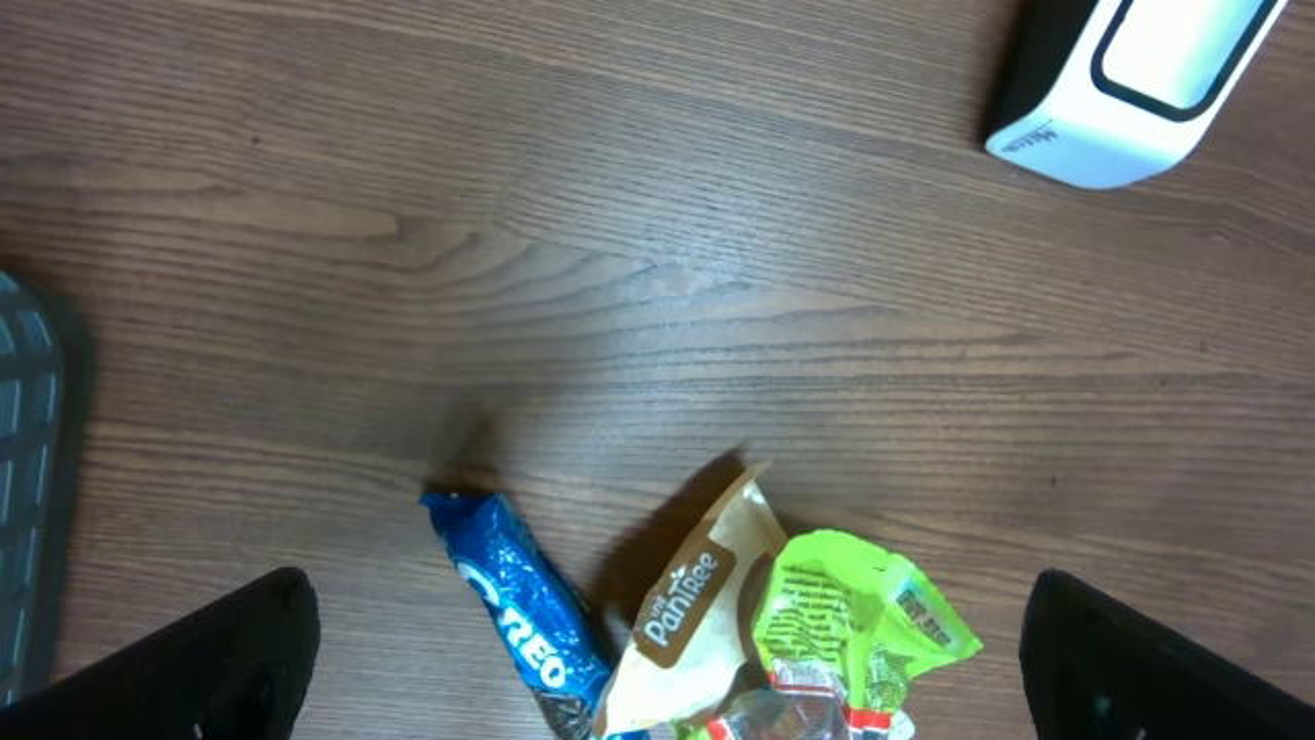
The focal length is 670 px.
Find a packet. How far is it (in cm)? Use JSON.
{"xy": [531, 603], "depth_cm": 32.7}
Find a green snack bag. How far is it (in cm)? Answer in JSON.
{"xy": [855, 623], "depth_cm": 31.0}
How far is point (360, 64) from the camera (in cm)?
32.5
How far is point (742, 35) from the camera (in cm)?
35.4
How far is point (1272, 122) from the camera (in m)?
0.414
